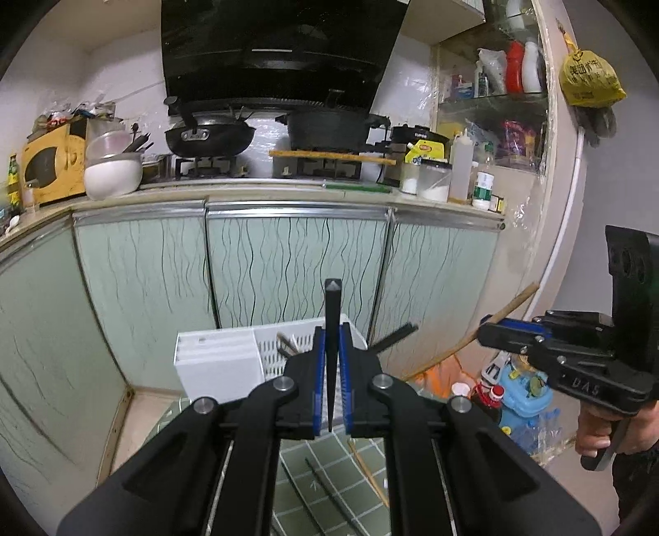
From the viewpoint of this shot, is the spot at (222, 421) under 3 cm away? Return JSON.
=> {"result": false}
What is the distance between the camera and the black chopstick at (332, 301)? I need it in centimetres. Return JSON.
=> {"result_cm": 10.0}
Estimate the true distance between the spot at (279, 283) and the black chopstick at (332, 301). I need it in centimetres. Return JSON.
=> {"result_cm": 55.1}
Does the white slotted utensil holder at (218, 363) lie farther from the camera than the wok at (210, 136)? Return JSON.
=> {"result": false}
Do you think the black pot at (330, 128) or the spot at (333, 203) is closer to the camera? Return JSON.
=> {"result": "spot at (333, 203)"}
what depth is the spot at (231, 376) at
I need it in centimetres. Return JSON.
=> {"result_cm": 26.5}
